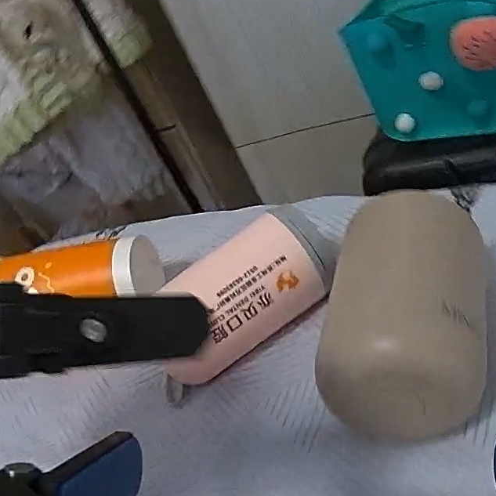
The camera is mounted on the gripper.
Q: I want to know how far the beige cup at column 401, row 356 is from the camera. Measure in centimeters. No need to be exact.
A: 23 centimeters
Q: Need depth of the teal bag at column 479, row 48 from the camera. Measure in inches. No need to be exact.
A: 25 inches
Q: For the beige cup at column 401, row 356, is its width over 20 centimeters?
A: no
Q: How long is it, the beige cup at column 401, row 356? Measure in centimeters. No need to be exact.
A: 12 centimeters
